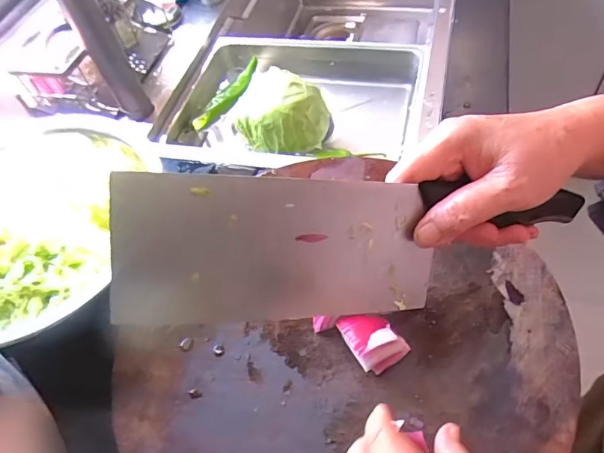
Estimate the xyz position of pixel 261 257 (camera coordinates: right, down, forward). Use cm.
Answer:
(-2.2, 1.7, 24.4)

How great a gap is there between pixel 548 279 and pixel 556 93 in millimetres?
1099

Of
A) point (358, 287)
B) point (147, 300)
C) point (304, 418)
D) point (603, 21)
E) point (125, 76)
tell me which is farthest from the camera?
point (603, 21)

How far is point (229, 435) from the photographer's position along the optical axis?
1.087ft

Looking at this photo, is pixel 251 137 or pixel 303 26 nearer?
pixel 251 137

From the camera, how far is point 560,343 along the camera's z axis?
0.331 m

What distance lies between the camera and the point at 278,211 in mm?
239

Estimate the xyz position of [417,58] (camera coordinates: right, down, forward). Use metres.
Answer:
(0.177, -0.256, 0.675)

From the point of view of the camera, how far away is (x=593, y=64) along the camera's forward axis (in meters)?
1.125

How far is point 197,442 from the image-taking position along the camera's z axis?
0.333 metres

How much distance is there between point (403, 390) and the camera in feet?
1.077

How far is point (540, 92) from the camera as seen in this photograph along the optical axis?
1.227m

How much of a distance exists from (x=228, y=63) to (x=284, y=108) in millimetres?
260

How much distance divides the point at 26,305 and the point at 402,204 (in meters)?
0.356

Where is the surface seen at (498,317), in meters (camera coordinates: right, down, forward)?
(0.160, 0.074, 0.351)

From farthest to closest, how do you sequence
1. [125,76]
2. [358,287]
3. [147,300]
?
[125,76] > [358,287] > [147,300]

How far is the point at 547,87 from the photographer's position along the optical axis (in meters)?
1.228

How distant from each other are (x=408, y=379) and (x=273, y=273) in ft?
0.514

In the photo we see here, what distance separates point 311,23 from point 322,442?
1067mm

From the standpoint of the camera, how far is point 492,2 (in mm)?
1087

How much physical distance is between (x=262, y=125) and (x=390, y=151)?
0.912 ft

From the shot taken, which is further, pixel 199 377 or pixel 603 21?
pixel 603 21
